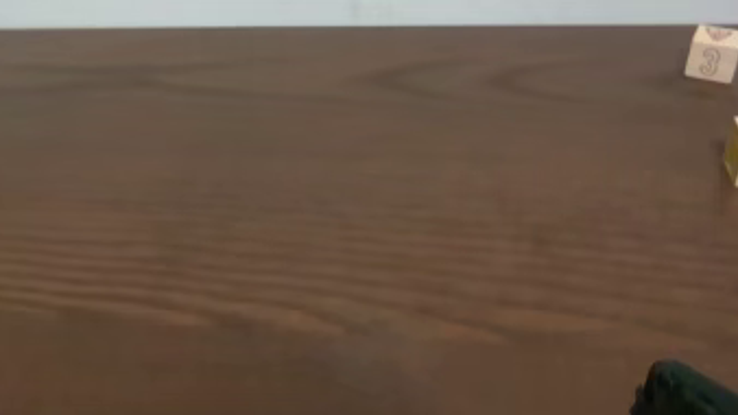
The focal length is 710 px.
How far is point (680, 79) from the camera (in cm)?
50.1
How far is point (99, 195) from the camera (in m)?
0.426
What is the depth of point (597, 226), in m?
0.373
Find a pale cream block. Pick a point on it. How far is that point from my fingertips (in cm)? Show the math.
Where the fingertips would meet: pixel (303, 396), depth ~ 9.5 cm
Pale cream block: pixel (715, 49), depth ~ 48.1 cm
Ahead = object depth - fingertip depth = 48.1 - 9.5 = 38.6 cm
Right of the fingertips ~ 27.7 cm
Down from the fingertips ~ -10.0 cm
Total distance = sqrt(ahead**2 + right**2 + down**2) = sqrt(38.6**2 + 27.7**2 + (-10.0)**2) = 48.6 cm
